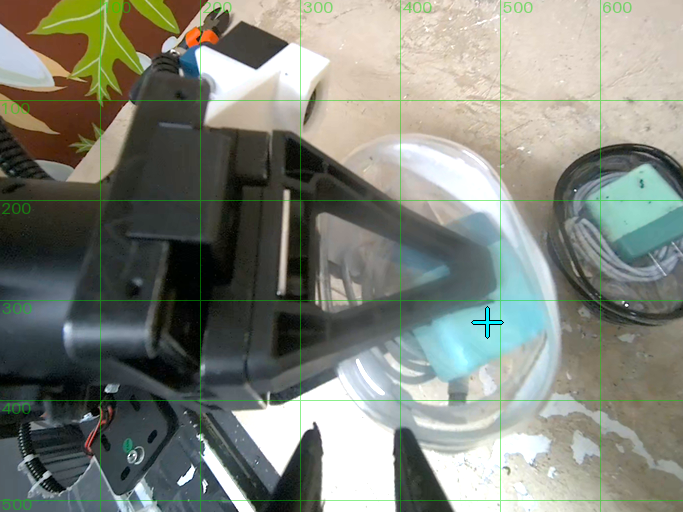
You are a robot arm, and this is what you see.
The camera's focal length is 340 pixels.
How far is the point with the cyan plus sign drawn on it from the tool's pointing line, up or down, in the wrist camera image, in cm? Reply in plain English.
Move 2.1cm up.

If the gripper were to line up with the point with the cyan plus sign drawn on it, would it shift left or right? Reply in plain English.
Right for the point with the cyan plus sign drawn on it.

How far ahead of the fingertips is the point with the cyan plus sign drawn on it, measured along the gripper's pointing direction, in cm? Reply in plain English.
Close to 2.7cm.

